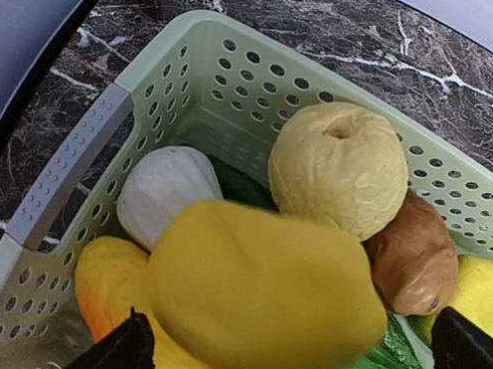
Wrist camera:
Input: Should the gripper go up or down in the onboard camera view so it's aimed squarely at the pale green slotted plastic basket @ (68,165)?
Output: up
Input: how far do I still have to push forward to be even with the pale green slotted plastic basket @ (68,165)
Give it in m. Leave out the unit.
Output: 0.043
Input: how far left or right do the fingers have to go to be in line with the pale green slotted plastic basket @ (68,165)
Give it in m. Leave out the unit. Use signs: + is right.
Output: -0.089
